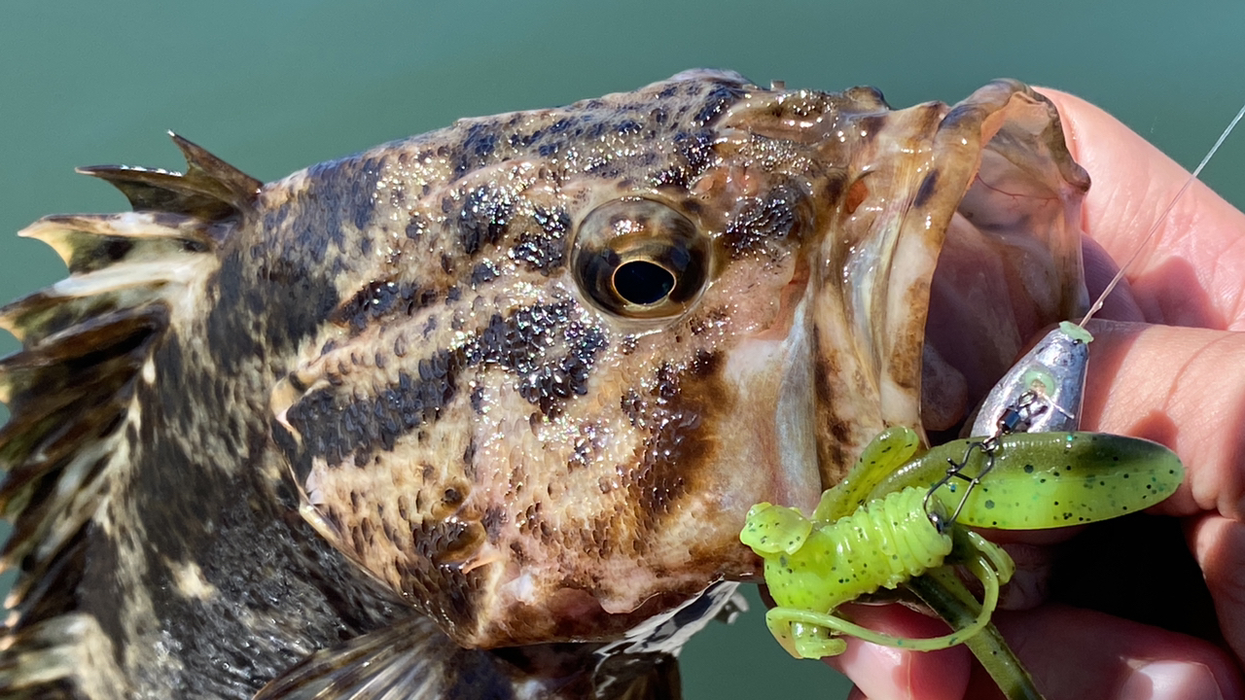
the green soft plastic lure seen at (923, 528) distance from viewpoint - 0.175 metres
